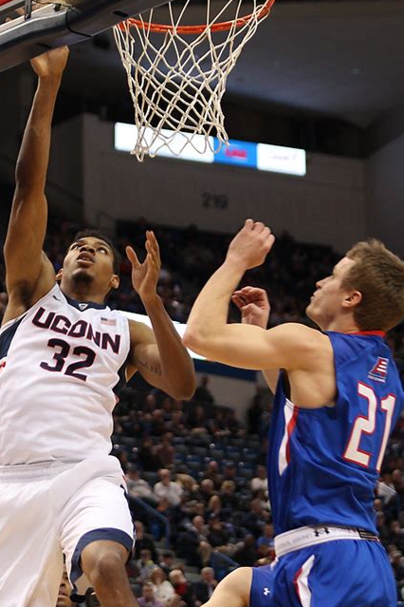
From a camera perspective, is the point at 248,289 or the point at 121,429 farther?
the point at 121,429

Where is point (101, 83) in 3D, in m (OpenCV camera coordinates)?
(-2.11, -4.60, 23.86)

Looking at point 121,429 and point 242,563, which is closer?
point 242,563

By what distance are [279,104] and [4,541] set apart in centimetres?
2168

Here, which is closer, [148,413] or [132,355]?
[132,355]

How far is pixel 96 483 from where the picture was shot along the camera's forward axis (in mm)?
4391

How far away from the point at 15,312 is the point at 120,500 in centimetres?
95

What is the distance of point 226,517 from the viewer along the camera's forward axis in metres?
14.2

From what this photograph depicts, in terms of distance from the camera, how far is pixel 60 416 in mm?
4502

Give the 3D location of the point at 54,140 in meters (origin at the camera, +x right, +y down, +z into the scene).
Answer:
(-3.08, -3.41, 23.84)

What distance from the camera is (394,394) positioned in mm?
4134

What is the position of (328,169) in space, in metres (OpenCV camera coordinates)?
(2.92, -3.08, 26.29)

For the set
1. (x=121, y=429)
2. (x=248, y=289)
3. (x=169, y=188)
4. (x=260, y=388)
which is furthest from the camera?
(x=169, y=188)

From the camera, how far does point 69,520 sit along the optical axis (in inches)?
169

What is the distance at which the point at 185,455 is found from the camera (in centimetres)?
1594

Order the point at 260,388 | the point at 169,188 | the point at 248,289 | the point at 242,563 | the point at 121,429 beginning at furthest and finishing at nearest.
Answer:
the point at 169,188, the point at 260,388, the point at 121,429, the point at 242,563, the point at 248,289

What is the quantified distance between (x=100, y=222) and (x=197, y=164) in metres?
3.00

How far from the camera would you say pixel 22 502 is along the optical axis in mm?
4381

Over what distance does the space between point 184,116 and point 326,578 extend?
2.85 m

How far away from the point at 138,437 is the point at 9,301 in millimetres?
10856

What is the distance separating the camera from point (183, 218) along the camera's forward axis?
2461 centimetres

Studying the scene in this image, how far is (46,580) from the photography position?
4324 millimetres

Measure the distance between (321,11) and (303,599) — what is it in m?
18.0
